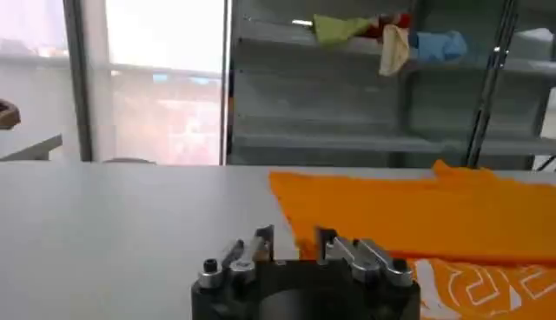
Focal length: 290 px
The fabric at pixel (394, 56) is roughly 100 mm across.
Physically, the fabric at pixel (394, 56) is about 159 mm in length.
